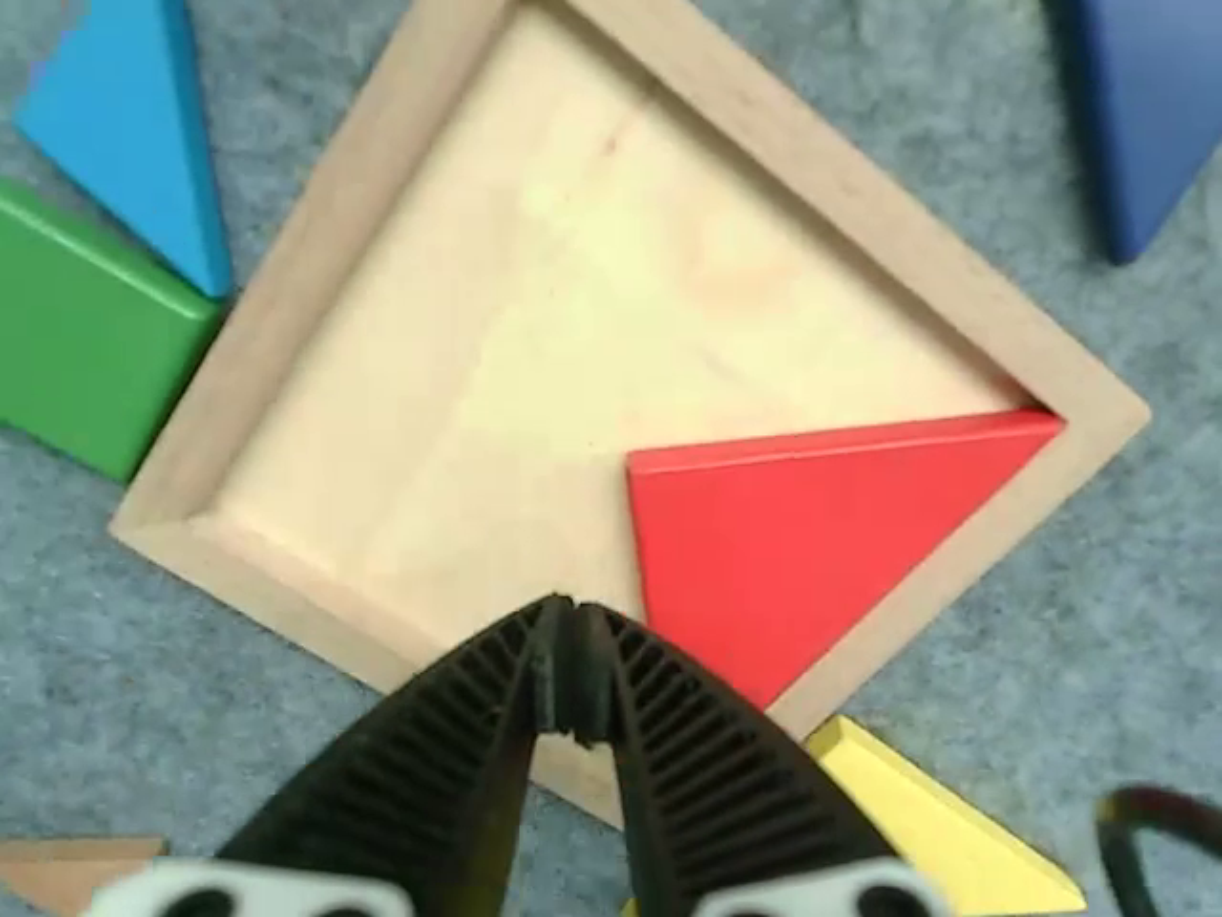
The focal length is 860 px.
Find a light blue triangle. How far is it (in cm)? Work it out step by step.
Pixel: (126, 127)
Endpoints: (57, 164), (206, 139)
Size in pixels = sqrt((206 - 57)^2 + (164 - 139)^2) = 151 px
Real size ≈ 2.0 cm
Distance = focal length * real size / size in pixels = 860 * 2.0 / 151 = 11.4 cm
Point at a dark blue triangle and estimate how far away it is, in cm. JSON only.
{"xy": [1148, 106], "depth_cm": 11.5}
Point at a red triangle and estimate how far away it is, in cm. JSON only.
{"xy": [802, 524], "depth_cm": 13.9}
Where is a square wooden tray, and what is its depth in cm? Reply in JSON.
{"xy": [308, 266], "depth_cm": 12.5}
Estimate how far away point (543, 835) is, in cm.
18.0
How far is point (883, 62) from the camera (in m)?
0.12
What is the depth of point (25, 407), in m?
0.13
